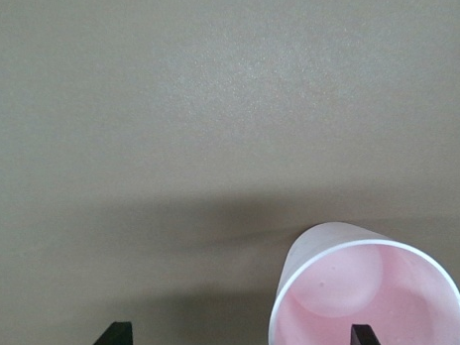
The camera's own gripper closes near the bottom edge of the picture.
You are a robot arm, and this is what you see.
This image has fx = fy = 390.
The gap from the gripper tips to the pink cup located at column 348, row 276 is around 8 cm.
